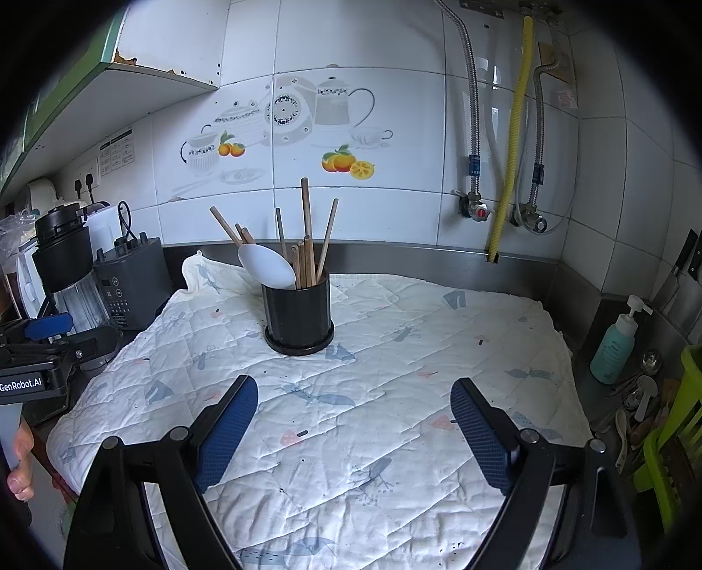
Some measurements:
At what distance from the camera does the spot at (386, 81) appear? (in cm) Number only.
37.5
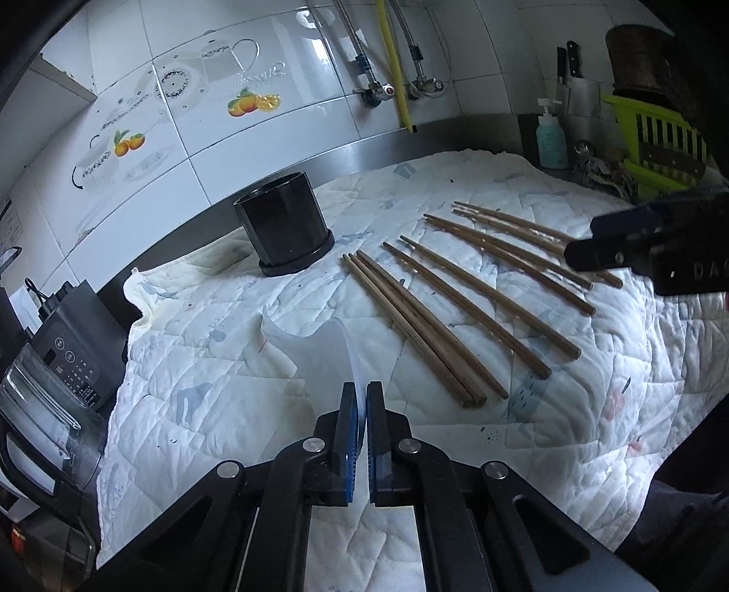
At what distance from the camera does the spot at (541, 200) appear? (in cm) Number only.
31.5
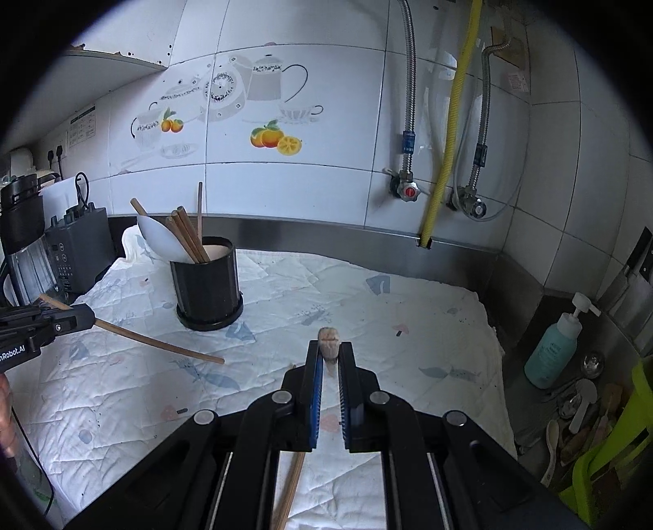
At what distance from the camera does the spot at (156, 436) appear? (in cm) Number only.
18.1
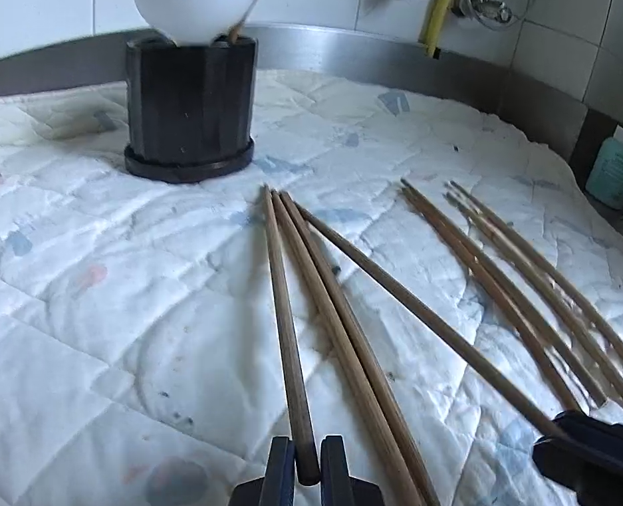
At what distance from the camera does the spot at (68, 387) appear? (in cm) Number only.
14.7
